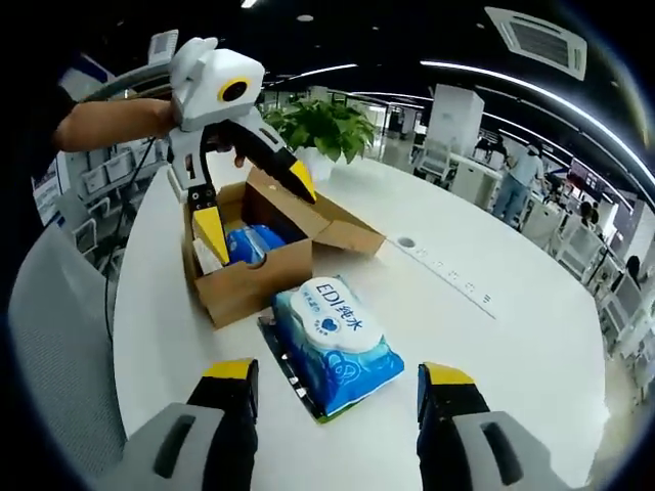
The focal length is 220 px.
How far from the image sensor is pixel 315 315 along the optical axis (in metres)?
0.206

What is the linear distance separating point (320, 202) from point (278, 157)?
303 mm

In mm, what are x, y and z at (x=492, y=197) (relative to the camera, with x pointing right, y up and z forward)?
(2275, 960, 2485)

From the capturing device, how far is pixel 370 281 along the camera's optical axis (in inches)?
13.91

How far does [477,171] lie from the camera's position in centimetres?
228.9

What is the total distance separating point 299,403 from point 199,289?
163mm

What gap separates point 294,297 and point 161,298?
24.8cm

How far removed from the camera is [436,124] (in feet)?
13.393

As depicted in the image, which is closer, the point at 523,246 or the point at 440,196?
the point at 523,246

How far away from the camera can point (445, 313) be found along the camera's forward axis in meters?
0.309

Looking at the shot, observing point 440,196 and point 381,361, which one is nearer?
point 381,361

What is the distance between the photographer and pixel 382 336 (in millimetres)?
197

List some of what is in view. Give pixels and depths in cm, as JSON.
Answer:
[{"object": "open shoe box", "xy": [246, 276], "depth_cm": 23.5}, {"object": "counter", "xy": [491, 368], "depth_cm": 22.8}]

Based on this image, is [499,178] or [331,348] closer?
[331,348]

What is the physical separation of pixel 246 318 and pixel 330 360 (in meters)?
0.151

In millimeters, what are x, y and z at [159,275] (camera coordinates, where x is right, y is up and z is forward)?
(-334, -23, 301)

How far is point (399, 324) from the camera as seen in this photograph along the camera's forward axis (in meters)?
0.288

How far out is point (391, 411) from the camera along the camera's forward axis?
0.190m
